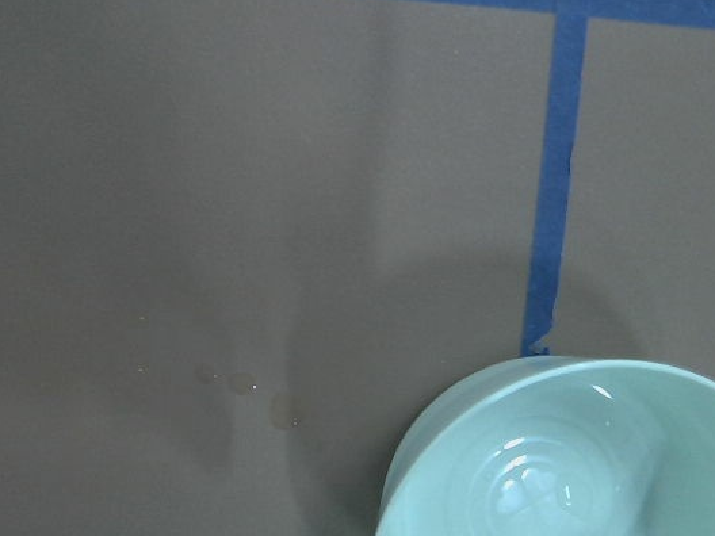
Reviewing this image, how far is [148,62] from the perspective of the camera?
0.580 feet

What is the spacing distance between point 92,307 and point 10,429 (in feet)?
0.15

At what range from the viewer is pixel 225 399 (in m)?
0.19

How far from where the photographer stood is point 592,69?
19.0 cm

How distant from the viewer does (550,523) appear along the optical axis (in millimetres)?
205

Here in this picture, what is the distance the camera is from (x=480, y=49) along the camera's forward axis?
18.6 cm

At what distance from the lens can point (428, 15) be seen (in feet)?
0.60

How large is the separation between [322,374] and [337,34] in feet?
0.33

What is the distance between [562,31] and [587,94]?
0.02 m

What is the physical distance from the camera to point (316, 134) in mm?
184

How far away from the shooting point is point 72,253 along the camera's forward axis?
0.18m

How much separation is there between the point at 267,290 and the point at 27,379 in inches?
2.99

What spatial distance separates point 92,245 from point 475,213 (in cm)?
11.4

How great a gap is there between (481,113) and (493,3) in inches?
1.23

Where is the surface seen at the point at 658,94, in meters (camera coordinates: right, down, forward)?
(0.091, -0.053, 0.193)

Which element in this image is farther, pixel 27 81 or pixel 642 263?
pixel 642 263

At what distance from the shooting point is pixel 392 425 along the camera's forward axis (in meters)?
0.20

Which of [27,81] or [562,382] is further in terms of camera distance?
[562,382]

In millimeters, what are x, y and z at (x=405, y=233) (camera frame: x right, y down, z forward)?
(15, -10, 191)

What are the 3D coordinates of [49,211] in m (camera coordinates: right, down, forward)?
(-0.089, -0.016, 0.179)
